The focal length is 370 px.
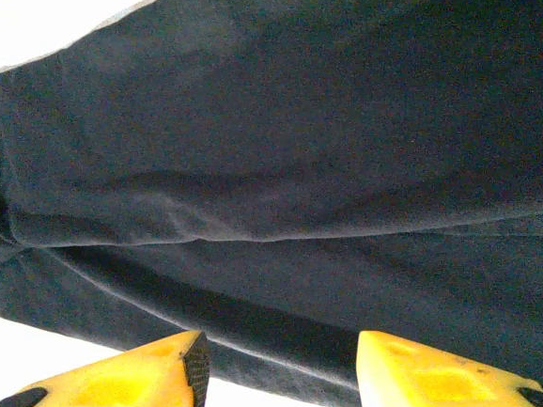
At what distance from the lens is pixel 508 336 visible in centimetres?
14.8

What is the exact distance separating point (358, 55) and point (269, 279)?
122 mm

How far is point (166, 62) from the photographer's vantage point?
21.4 centimetres

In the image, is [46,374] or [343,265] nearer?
[343,265]

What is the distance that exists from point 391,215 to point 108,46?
201 millimetres

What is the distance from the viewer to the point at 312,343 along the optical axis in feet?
0.64

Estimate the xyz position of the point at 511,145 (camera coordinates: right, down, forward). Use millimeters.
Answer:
(91, -22, 137)

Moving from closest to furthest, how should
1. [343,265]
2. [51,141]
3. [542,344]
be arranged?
[542,344]
[343,265]
[51,141]

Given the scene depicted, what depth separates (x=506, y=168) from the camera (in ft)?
0.46

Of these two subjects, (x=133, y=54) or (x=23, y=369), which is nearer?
(x=133, y=54)

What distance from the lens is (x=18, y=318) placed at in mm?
349

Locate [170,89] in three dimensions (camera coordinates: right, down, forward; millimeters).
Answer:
(-58, -66, 216)

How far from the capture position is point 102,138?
0.830 feet

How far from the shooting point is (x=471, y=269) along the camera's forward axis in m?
0.15

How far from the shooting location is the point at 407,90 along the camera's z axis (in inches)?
5.98

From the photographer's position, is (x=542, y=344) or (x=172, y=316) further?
(x=172, y=316)

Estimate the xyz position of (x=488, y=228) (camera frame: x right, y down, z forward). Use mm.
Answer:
(87, 10, 146)

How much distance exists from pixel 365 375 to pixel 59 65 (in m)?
0.28

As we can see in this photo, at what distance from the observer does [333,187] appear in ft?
0.58

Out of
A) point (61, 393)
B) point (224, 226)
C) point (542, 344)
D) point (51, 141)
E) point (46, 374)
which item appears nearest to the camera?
point (61, 393)

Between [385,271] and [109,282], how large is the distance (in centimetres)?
18.6

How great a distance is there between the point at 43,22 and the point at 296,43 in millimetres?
201

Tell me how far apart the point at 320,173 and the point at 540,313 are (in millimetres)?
107
